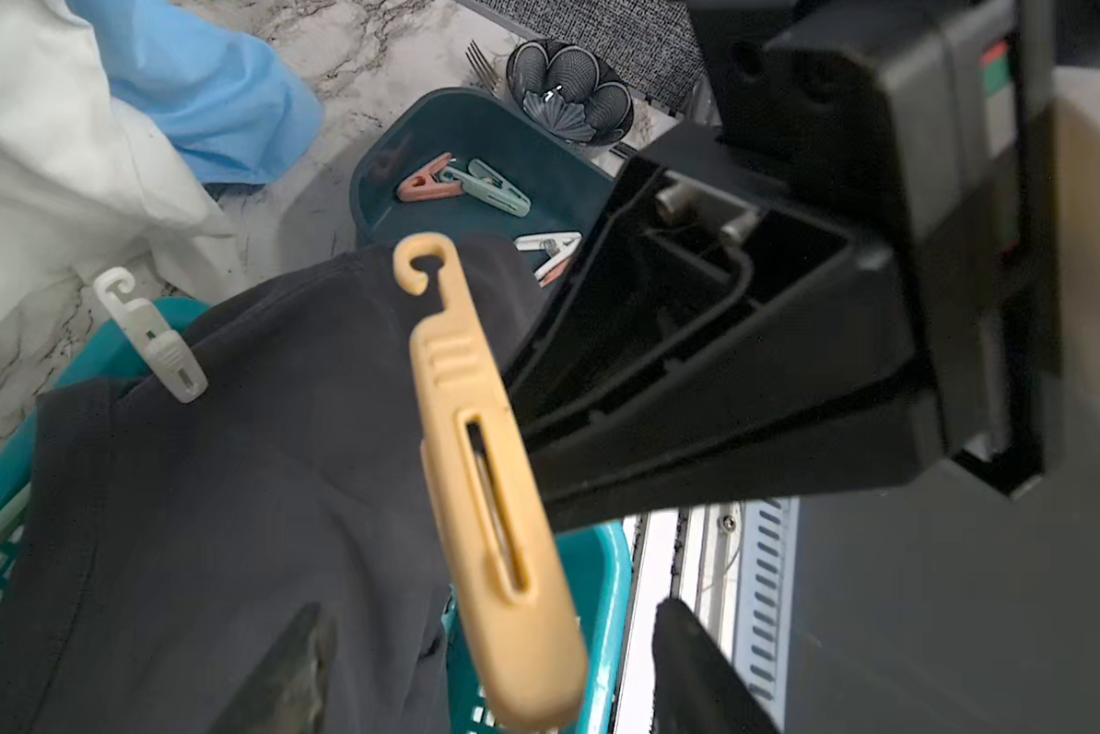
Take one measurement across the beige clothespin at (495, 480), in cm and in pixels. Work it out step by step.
Actual size ≈ 1.4 cm
Edges: (431, 500), (531, 470)
Size in the image = sqrt((531 - 431)^2 + (500 - 470)^2) = 104 px
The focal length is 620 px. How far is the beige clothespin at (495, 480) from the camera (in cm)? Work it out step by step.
Distance from the camera = focal length * actual size / size in the image = 620 * 1.4 / 104 = 8.3 cm
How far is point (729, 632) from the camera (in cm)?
39.6
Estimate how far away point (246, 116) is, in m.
0.414
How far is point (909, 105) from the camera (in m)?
0.074
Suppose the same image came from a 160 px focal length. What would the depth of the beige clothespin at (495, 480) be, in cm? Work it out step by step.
Distance from the camera = focal length * actual size / size in the image = 160 * 1.4 / 104 = 2.2 cm
